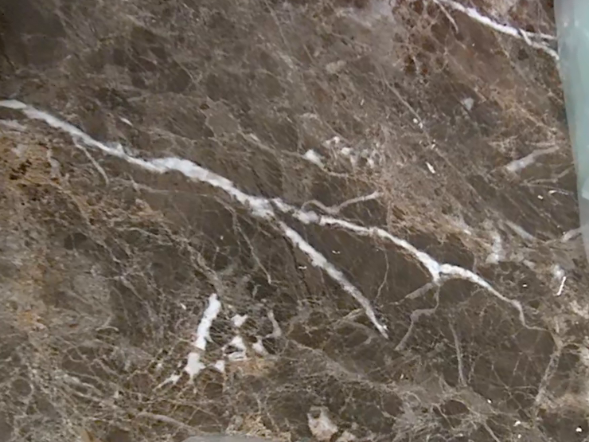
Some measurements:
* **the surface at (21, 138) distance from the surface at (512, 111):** 27.1 centimeters
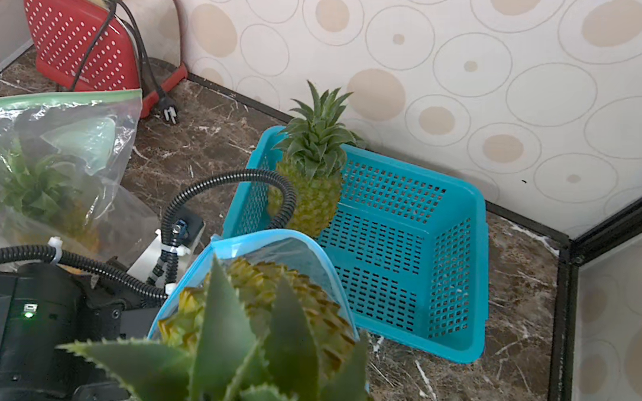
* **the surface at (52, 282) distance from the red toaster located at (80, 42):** 56.2 centimeters
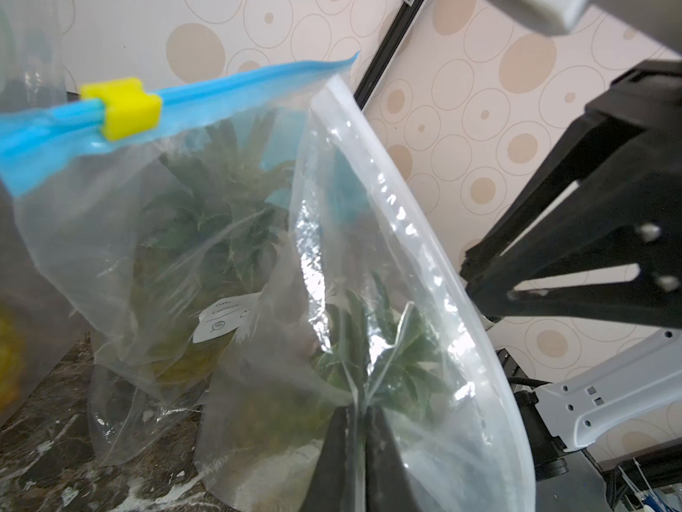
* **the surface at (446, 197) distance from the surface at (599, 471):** 63.4 centimeters
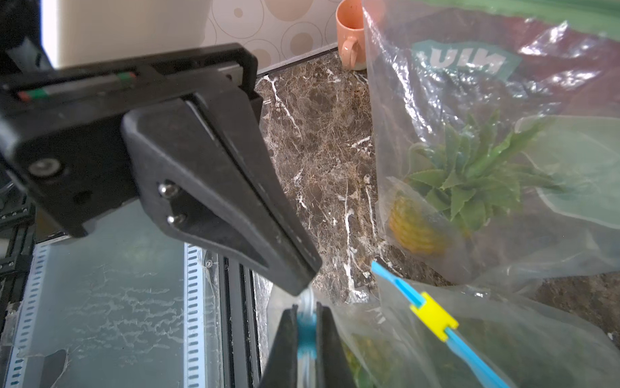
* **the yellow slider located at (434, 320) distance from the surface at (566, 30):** 13.9 centimeters
